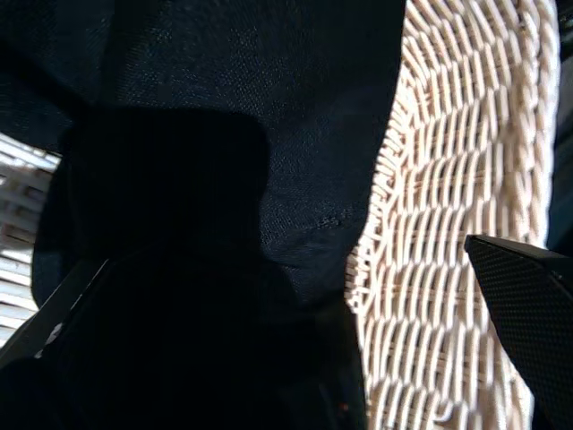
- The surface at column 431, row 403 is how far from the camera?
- 12.7 cm
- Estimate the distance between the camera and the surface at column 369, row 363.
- 14.5 cm
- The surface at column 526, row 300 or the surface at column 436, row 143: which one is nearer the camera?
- the surface at column 526, row 300
